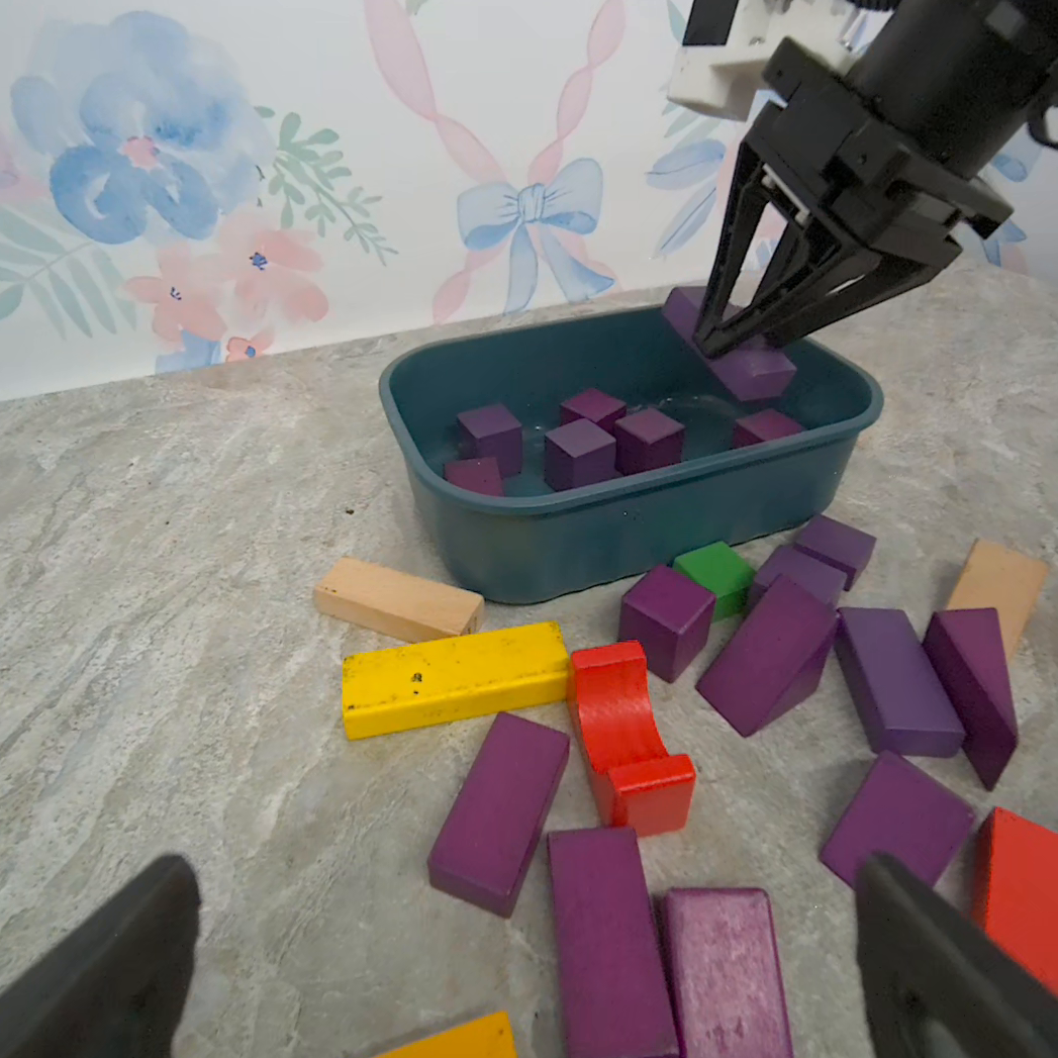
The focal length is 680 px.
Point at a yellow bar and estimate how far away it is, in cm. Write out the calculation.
Location: (498, 670)
Edges: (342, 699), (568, 657)
Apparent span = √((568 − 342)² + (699 − 657)²) = 230 px
Real span ≈ 8.8 cm
Depth = focal length × real span / apparent span = 680 × 8.8 / 230 = 26.0 cm
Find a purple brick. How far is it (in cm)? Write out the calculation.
Location: (492, 830)
Edges: (457, 796), (541, 828)
Apparent span = √((541 − 457)² + (828 − 796)²) = 90 px
Real span ≈ 2.9 cm
Depth = focal length × real span / apparent span = 680 × 2.9 / 90 = 21.9 cm
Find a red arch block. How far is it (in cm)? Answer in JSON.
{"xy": [640, 779], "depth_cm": 21.7}
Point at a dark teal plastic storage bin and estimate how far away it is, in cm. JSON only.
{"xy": [533, 544], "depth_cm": 28.6}
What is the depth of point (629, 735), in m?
0.251
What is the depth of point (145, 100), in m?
0.463
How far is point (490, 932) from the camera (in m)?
0.209
